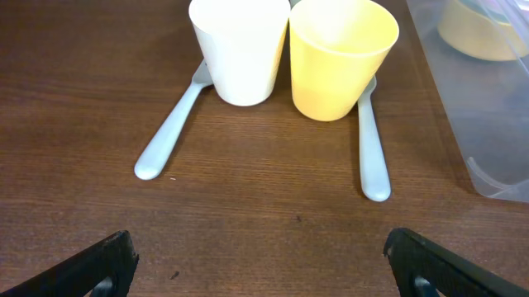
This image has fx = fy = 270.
In an unmirrored copy of the camera image, which side of the yellow cup seen at (344, 30) would the white cup seen at (243, 60) appear on: right or left?
left

If the white cup seen at (243, 60) and the yellow cup seen at (344, 30) were packed into a tray keeping their left-to-right order from the photo, which end would the yellow cup seen at (344, 30) go in, right or left?
right

